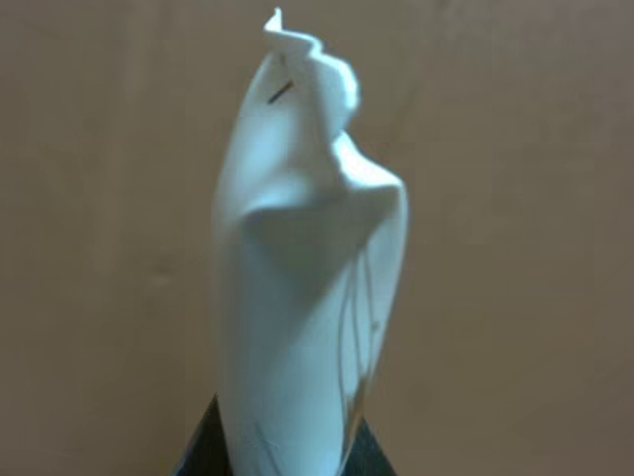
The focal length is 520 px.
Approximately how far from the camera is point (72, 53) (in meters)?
0.26

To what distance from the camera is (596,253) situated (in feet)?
1.04

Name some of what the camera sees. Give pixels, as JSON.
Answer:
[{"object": "pale white crumpled packet", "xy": [304, 257]}]

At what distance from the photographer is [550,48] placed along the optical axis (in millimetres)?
265

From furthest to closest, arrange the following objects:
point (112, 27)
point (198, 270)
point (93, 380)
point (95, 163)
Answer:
1. point (93, 380)
2. point (198, 270)
3. point (95, 163)
4. point (112, 27)

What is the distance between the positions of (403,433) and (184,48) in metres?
0.30

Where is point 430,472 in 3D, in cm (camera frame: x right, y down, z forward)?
(8.7, 18.1, 41.2)

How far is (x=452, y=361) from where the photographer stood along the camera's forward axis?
1.170 feet

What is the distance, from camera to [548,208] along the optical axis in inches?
12.00

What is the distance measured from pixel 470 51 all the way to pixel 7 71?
0.797 feet

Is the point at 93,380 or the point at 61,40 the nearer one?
the point at 61,40

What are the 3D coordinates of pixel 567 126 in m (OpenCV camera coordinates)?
(0.133, -0.060, 0.283)

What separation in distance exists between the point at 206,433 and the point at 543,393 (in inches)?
13.89

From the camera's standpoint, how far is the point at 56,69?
0.26 m

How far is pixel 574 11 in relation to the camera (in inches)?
10.15

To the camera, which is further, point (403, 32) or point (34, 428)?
point (34, 428)

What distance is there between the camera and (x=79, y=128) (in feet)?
0.91

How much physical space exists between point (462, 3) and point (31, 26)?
218 mm
